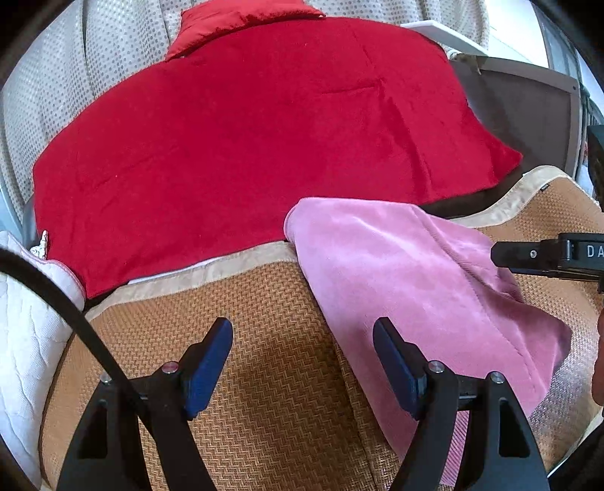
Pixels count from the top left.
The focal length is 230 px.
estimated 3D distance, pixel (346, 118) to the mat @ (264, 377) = 45 centimetres.
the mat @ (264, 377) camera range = 20 centimetres.
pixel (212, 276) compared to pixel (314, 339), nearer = Pixel (314, 339).
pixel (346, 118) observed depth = 39 centimetres.
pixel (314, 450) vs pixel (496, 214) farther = Pixel (496, 214).
